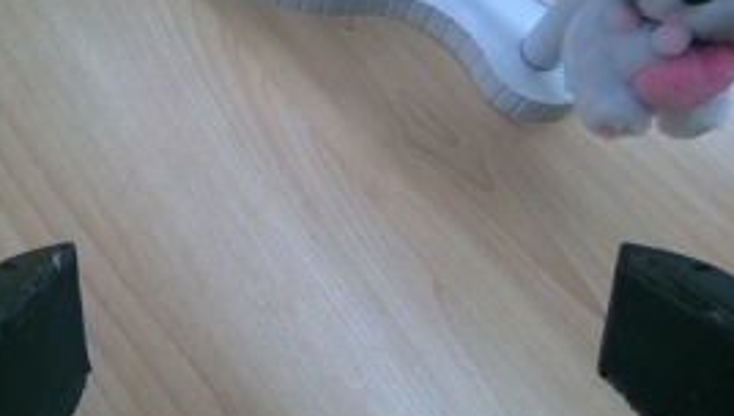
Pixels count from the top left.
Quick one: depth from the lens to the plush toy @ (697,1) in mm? About 182 mm.
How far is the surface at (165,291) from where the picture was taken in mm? About 221 mm.
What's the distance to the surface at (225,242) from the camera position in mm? About 234 mm.
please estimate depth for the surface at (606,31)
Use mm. About 209 mm.
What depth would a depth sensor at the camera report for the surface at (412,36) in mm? About 294 mm.
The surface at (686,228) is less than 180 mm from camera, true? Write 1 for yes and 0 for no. 0
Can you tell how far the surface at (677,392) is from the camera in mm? About 84 mm.
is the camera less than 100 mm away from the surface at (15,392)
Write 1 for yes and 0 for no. 1
